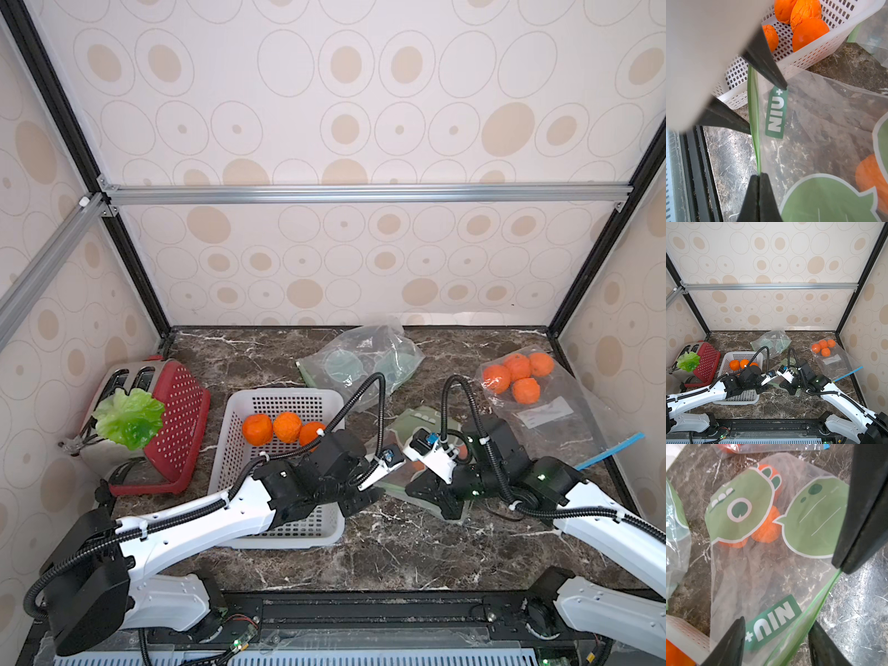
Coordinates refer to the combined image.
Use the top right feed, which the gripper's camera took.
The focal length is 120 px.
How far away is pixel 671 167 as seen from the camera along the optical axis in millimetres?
256

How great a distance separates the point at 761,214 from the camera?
6.0cm

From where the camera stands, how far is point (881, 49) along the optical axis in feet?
0.843

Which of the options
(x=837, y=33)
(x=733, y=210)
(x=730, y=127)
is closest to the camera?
(x=730, y=127)

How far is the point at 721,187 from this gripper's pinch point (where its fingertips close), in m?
0.196

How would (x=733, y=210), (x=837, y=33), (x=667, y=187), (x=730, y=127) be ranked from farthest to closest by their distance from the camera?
(x=667, y=187)
(x=733, y=210)
(x=837, y=33)
(x=730, y=127)

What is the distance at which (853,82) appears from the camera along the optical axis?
281mm

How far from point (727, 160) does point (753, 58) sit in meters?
0.226

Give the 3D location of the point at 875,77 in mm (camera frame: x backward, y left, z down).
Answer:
(-279, -194, -63)

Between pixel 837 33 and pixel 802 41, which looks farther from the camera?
pixel 802 41

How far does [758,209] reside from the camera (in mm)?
66

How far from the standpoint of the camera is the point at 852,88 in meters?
0.275

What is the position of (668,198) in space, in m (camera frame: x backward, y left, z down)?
(-0.235, 0.232, 0.176)

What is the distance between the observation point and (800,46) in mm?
259

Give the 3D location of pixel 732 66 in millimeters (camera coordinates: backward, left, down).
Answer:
(-334, 127, -117)

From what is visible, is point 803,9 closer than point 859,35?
No

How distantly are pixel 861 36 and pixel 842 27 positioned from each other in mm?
81

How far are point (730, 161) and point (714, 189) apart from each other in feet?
0.192

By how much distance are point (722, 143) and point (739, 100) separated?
0.102 m

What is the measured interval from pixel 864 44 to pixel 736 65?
0.931 ft

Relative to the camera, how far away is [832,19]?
0.941 feet

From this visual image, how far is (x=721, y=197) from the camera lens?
0.752 ft

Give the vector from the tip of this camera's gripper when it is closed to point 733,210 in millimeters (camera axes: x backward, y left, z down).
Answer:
(-126, 67, 121)

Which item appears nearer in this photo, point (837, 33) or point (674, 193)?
point (837, 33)

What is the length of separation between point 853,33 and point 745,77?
0.783 ft

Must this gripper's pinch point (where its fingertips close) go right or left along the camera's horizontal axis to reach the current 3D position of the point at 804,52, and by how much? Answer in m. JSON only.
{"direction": "right", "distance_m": 0.054}

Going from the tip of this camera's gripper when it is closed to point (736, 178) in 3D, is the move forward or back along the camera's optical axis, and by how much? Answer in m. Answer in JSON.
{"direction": "forward", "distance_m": 0.144}
